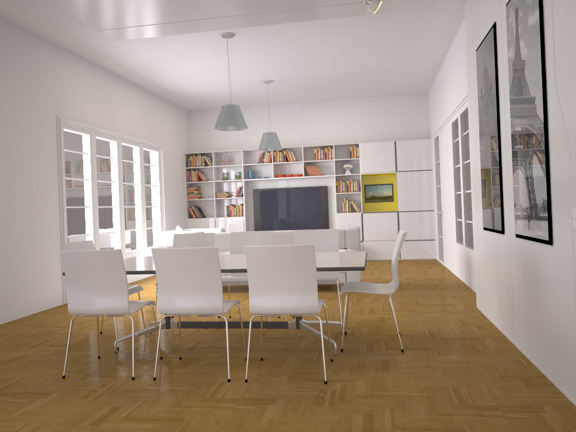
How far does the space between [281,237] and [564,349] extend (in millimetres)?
4332

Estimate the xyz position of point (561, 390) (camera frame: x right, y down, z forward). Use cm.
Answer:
(164, 111, 300)

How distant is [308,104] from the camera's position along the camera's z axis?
435 inches

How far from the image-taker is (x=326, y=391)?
3.15m

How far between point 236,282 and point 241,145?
22.1ft

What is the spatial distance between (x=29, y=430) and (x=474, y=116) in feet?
15.4

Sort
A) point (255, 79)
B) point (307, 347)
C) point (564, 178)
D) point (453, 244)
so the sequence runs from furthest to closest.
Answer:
1. point (255, 79)
2. point (453, 244)
3. point (307, 347)
4. point (564, 178)

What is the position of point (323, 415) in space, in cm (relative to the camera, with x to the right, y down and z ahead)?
(20, 117, 279)

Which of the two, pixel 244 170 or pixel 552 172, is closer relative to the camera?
pixel 552 172

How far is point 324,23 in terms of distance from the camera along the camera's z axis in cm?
635

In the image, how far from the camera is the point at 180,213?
10.8 metres

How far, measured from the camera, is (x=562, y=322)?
9.64 feet

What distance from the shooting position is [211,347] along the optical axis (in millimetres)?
4259

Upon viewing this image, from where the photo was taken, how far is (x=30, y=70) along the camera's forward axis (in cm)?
620

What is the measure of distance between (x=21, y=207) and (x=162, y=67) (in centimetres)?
326

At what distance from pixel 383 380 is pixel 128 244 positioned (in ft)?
20.6

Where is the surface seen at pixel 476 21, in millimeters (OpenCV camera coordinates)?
(1858, -1822, 4925)

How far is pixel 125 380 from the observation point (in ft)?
11.5

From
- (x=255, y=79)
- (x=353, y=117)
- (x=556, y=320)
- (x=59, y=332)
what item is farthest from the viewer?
(x=353, y=117)

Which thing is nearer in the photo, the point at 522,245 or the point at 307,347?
the point at 522,245

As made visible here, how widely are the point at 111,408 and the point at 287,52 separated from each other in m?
5.79

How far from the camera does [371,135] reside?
1081 centimetres

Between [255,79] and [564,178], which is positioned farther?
[255,79]
